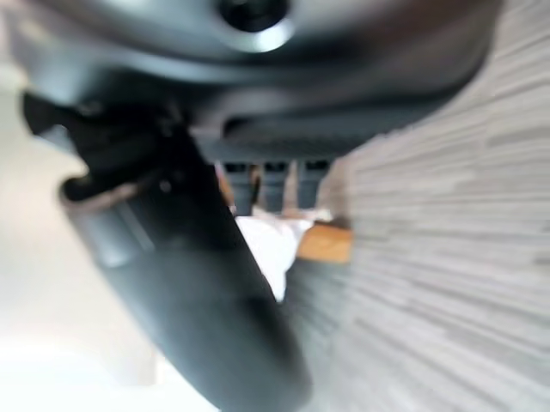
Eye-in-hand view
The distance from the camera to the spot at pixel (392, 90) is 51 millimetres.
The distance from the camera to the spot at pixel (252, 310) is 69 millimetres.
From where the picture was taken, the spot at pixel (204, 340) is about 66 millimetres away.
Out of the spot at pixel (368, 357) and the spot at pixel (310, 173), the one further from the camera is the spot at pixel (368, 357).
